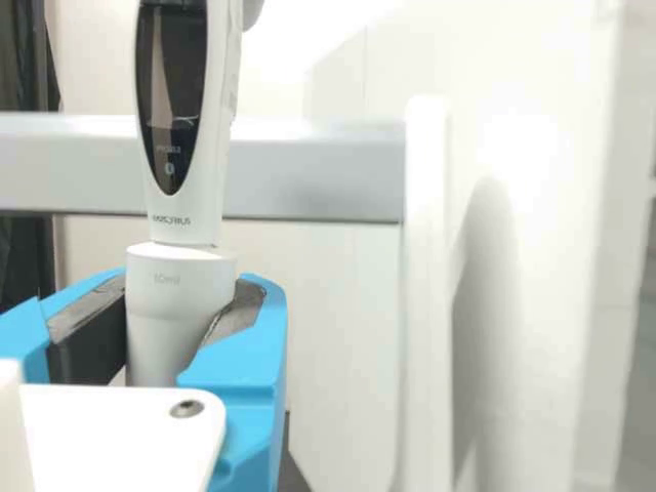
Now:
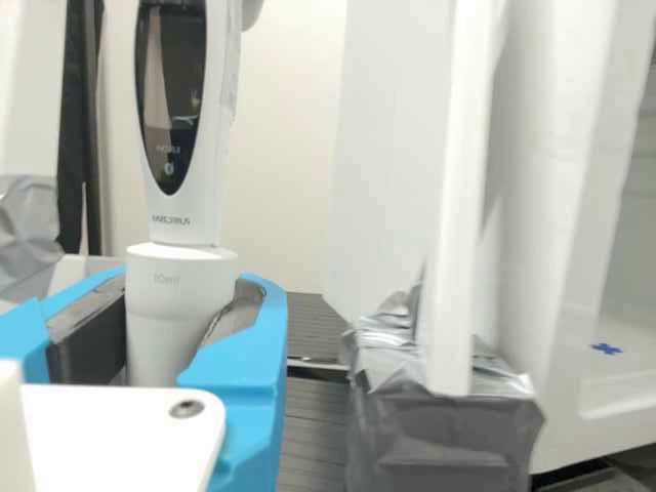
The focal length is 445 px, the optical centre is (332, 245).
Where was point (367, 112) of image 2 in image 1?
[326, 266]
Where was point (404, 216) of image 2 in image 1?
[369, 410]
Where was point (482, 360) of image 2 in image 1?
out of view
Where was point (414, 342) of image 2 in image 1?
out of view
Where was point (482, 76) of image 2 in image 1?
[440, 365]
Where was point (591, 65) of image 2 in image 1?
[568, 346]
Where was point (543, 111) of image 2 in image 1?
[515, 371]
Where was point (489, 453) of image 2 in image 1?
out of view
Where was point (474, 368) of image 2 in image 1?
out of view
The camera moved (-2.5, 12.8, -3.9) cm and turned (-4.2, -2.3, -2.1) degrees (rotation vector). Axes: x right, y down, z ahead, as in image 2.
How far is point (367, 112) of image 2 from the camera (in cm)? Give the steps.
Match in image 1: (326, 266)
Lens distortion: small
Corrected for the turn = (326, 266) rotated by (4.2, 2.3, 2.1) degrees = (344, 233)
Parallax in y = 233 - 112 = 121 px
Pixels from centre = 233 - 245 = -12 px
Depth = (focal length * move down - pixels from centre * move ahead) / parallax = (445 * 12.8 - (-12) * (-3.9)) / 121 = (5696 - 46.8) / 121 = 5649.2 / 121 = 46.7 cm
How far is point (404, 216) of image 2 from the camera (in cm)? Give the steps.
Match in image 1: (369, 410)
Lens distortion: small
Corrected for the turn = (369, 410) rotated by (4.2, 2.3, 2.1) degrees = (381, 376)
Parallax in y = 376 - 216 = 160 px
Pixels from centre = 376 - 245 = 131 px
Depth = (focal length * move down - pixels from centre * move ahead) / parallax = (445 * 12.8 - 131 * (-3.9)) / 160 = (5696 - (-510.9)) / 160 = 6206.9 / 160 = 38.8 cm
